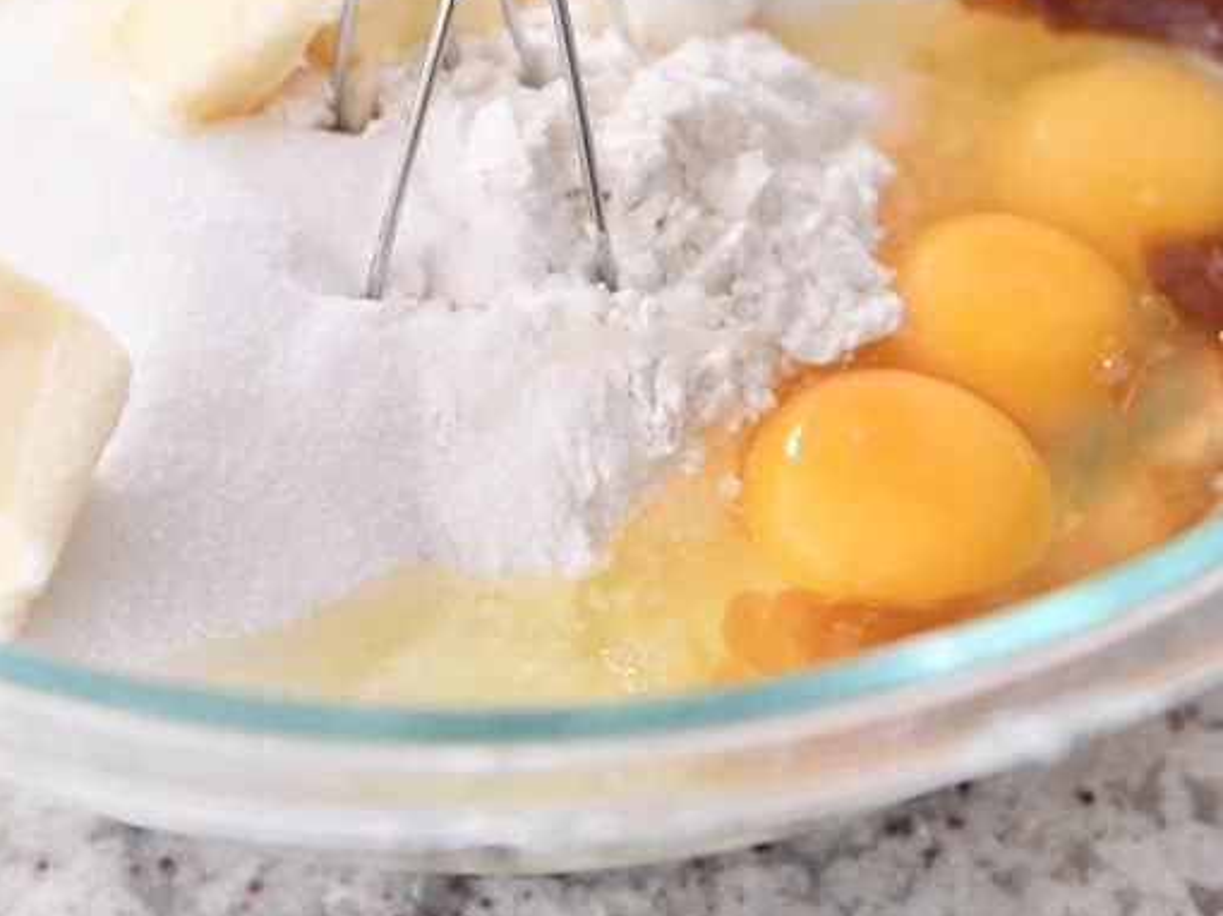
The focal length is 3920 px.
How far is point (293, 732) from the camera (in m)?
0.461
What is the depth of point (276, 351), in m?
0.555
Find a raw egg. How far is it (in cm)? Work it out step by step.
Location: (895, 490)
Opposite edges: (744, 473), (1051, 507)
Apparent size = √((1051 - 744)² + (507 - 473)²) = 309 px
Real size ≈ 4.3 cm
Depth = focal length · real size / apparent size = 3920 · 4.3 / 309 = 54.6 cm
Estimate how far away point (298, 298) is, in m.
0.560
